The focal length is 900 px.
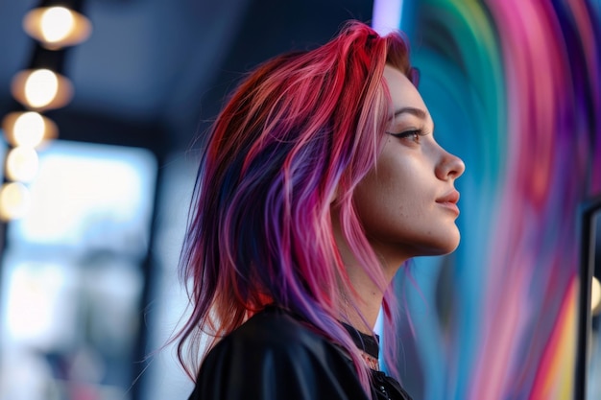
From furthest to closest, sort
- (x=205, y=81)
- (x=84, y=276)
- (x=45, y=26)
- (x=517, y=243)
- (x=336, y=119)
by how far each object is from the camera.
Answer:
(x=84, y=276), (x=205, y=81), (x=45, y=26), (x=517, y=243), (x=336, y=119)

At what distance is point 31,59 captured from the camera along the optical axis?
438 cm

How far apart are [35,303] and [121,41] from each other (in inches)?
76.9

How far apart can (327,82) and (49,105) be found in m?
3.43

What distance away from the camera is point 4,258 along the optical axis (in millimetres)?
6250

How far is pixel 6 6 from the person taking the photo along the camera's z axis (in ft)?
15.9

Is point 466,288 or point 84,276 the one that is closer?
point 466,288

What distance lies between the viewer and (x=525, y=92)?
1.73 metres

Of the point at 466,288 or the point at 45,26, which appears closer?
the point at 466,288

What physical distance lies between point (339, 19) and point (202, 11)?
252 cm

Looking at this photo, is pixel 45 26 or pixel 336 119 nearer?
pixel 336 119

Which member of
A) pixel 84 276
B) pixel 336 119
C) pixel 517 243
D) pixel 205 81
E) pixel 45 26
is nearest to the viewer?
pixel 336 119

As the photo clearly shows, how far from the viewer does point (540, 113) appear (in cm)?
168

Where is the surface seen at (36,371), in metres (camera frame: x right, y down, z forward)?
(-1.71, 1.12, 5.83)

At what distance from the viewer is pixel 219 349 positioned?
3.91 ft

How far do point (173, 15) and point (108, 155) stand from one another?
1885 millimetres

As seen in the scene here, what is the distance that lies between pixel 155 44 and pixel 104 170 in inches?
52.6

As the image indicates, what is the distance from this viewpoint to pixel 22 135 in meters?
5.09

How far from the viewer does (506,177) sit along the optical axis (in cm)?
172

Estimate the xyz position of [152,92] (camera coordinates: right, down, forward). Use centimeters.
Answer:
(-100, -72, 605)

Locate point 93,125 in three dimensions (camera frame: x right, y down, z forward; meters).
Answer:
(-1.50, -0.54, 6.52)

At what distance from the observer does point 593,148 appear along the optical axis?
1.54 m

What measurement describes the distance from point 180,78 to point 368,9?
11.8 ft
